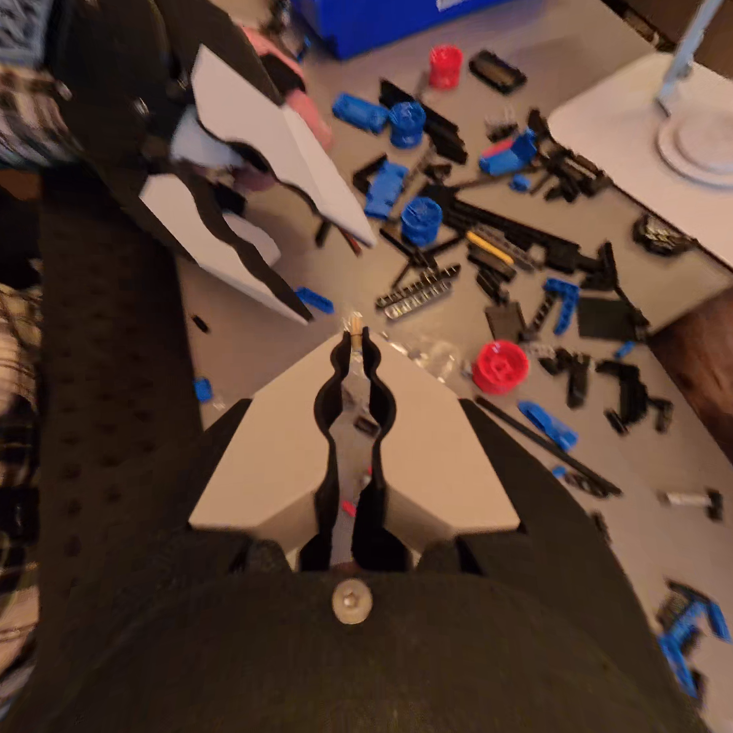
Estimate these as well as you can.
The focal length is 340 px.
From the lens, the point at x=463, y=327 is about 0.25 m away.
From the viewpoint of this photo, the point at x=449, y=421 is 0.09 m away.
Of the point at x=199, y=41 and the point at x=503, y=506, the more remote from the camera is the point at x=199, y=41.
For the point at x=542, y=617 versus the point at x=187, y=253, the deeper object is the point at x=187, y=253.
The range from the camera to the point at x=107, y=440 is 0.21 m.
